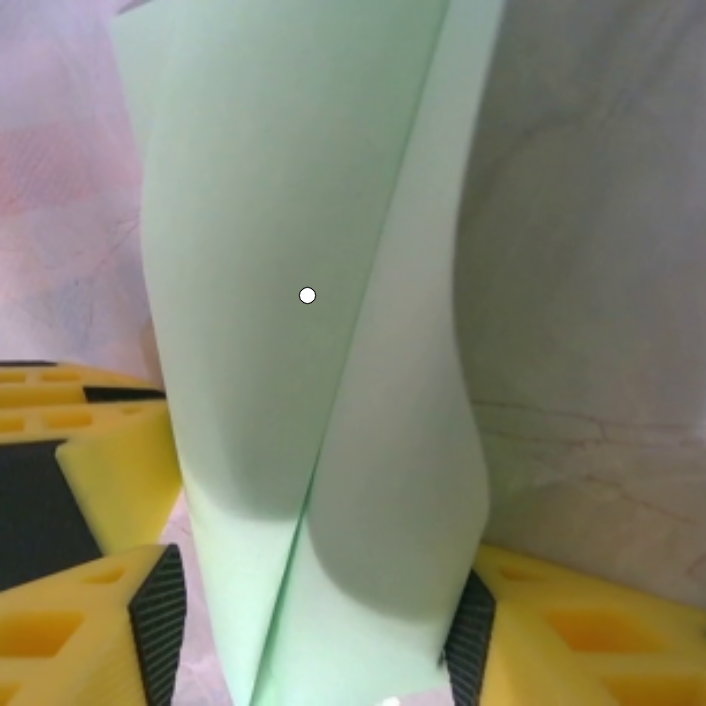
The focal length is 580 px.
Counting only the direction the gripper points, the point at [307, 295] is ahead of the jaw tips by 0.8 cm.
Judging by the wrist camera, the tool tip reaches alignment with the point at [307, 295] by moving up.
